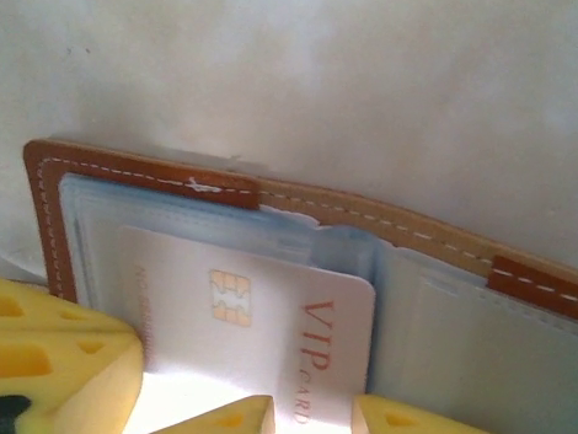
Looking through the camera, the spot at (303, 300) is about 8.7cm away.
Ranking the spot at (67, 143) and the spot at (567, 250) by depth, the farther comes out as the spot at (67, 143).
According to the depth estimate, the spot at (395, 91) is 7.6cm from the camera.
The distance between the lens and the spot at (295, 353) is 9.2cm.
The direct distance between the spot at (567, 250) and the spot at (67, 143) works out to 10.0cm.
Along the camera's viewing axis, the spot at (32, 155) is 10.9cm out.
